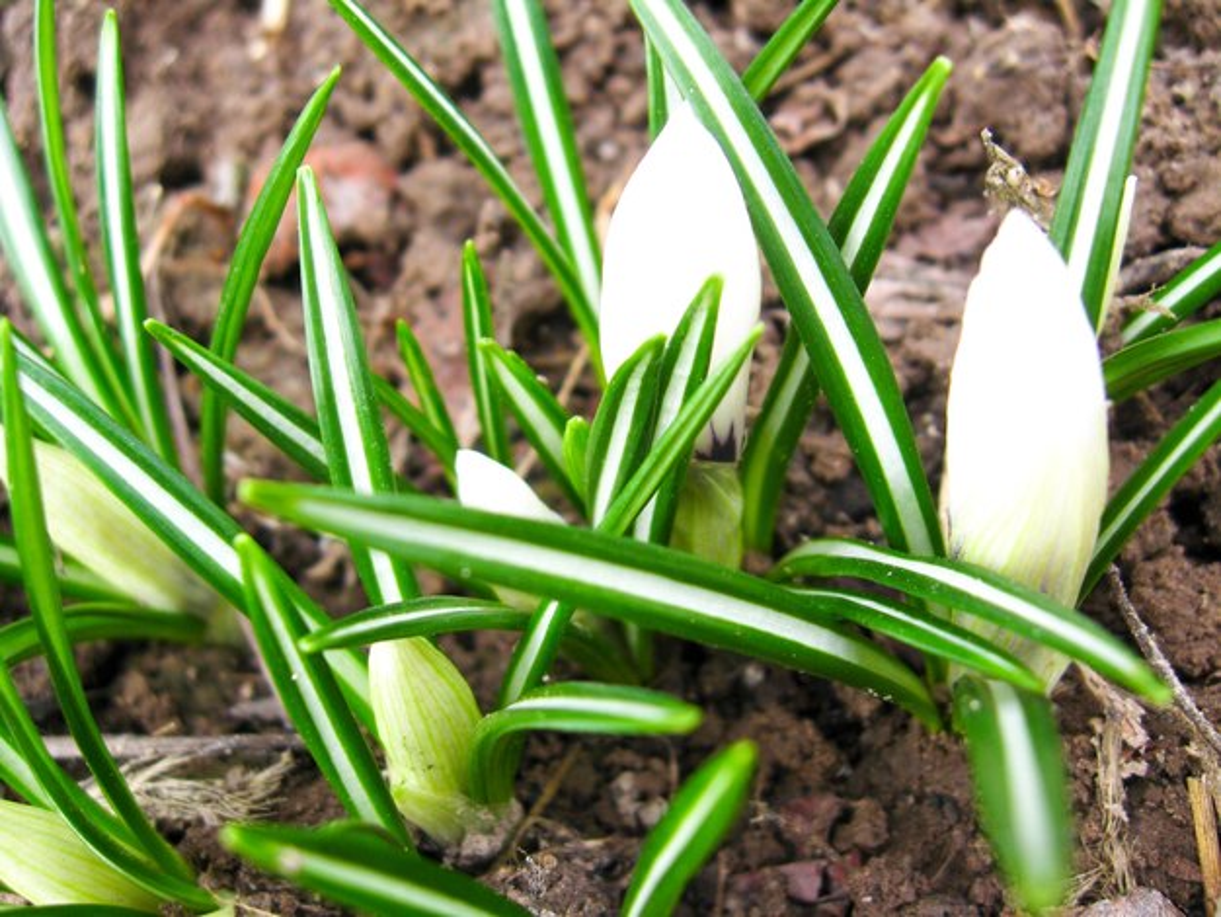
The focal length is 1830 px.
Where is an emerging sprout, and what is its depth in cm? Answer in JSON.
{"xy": [1024, 422], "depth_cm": 17.4}
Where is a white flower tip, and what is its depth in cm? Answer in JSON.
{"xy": [498, 488], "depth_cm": 19.4}
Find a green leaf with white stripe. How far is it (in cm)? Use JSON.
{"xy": [617, 582], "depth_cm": 16.8}
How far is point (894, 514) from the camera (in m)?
0.195
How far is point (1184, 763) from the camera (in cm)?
20.1
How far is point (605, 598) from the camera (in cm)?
16.7
